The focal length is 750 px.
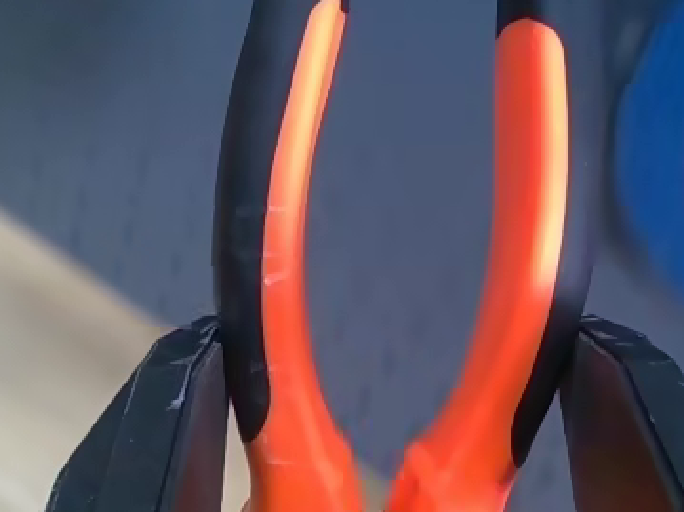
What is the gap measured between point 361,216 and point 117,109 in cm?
10.3

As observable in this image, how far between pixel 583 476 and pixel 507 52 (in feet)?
0.21

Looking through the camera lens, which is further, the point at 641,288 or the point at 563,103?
the point at 641,288

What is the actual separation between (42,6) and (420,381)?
0.640 ft

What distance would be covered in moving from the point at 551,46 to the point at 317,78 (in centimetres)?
3.5

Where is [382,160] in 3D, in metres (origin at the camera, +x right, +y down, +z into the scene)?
(0.013, -0.030, 0.244)

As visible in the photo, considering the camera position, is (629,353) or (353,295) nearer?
(629,353)

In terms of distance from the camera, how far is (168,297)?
12.49 inches

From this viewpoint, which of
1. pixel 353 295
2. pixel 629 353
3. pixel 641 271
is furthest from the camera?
pixel 353 295

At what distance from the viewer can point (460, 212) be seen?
24.0 cm

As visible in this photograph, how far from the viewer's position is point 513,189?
11.5 centimetres

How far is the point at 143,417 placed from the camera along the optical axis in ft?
0.32

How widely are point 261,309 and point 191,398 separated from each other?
18mm

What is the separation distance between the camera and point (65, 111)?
0.30 m

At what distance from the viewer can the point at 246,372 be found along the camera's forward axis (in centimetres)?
11.6

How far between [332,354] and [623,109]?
5.70 inches

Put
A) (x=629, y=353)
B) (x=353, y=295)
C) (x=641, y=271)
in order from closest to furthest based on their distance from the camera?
(x=629, y=353) → (x=641, y=271) → (x=353, y=295)

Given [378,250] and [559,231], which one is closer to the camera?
[559,231]

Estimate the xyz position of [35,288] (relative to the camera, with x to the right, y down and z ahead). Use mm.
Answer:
(-135, 14, 329)

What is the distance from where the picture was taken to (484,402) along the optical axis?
0.12m

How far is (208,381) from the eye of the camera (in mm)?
110

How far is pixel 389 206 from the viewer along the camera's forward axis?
0.25 m

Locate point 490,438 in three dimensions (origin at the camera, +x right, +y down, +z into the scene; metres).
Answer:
(0.023, 0.028, 0.116)
